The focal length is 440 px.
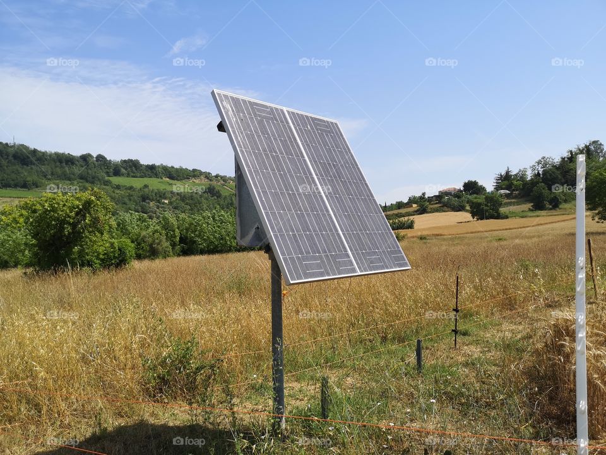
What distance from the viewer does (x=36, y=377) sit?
5852mm

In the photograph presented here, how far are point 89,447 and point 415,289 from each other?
7.81 metres

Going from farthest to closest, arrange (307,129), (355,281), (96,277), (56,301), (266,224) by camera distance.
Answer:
1. (96,277)
2. (355,281)
3. (56,301)
4. (307,129)
5. (266,224)

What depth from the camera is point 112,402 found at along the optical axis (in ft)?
18.7

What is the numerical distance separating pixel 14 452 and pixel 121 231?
120ft

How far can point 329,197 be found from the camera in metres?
5.68

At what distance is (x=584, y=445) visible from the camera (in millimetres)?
3305

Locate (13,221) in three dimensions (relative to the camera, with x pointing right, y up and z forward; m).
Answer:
(-39.98, 0.83, 60.78)

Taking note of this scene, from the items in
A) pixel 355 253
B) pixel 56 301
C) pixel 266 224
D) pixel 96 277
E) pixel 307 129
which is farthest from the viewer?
pixel 96 277

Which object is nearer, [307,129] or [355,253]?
[355,253]

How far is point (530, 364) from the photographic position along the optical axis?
5969 millimetres

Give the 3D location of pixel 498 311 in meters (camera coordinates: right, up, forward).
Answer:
(4.79, -2.05, 10.79)

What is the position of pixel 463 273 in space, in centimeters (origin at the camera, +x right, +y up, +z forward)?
(475, -135, 1301)

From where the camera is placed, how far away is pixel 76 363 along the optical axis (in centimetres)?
606

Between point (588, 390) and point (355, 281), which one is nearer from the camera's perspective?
point (588, 390)

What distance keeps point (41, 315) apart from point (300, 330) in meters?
4.47

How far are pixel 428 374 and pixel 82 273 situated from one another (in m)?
12.9

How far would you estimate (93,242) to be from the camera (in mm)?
21516

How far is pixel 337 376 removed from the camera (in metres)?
6.75

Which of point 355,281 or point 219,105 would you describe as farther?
point 355,281

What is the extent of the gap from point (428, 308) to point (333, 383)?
4743mm

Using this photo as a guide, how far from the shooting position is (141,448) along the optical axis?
4.83 metres

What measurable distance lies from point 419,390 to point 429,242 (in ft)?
101
